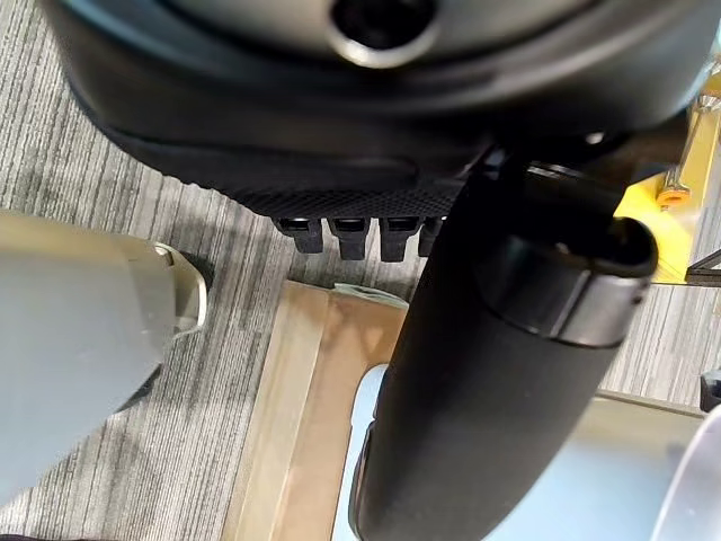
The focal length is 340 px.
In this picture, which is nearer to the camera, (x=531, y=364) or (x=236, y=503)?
(x=531, y=364)

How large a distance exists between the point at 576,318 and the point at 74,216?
0.519 meters

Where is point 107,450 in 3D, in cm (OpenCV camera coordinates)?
(-34.5, 21.3, 43.3)

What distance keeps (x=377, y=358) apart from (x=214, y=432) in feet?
0.913

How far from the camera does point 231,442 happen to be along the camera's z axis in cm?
50.4

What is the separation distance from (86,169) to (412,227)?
459mm

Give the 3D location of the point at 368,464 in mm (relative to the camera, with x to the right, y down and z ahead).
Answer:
(-3, 56, 105)

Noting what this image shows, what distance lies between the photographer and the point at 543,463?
0.082 m

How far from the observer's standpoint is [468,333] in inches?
2.69

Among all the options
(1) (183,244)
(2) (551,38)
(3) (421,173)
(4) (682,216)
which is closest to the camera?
(2) (551,38)

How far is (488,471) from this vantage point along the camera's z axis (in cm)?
8.3

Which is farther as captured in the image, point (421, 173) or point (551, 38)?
point (421, 173)

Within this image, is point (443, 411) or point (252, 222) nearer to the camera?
point (443, 411)

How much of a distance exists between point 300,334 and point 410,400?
348mm

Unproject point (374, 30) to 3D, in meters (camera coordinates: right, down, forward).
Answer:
(-0.001, -0.031, 0.043)

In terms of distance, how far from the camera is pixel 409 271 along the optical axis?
23.88 inches

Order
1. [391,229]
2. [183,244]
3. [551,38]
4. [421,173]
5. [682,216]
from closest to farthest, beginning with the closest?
[551,38] → [421,173] → [391,229] → [183,244] → [682,216]

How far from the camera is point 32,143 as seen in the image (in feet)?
1.230

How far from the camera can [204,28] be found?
0.141ft

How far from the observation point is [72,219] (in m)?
0.396

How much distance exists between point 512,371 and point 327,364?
0.322m

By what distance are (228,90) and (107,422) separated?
0.539 metres

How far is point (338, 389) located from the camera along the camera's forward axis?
38.2 centimetres
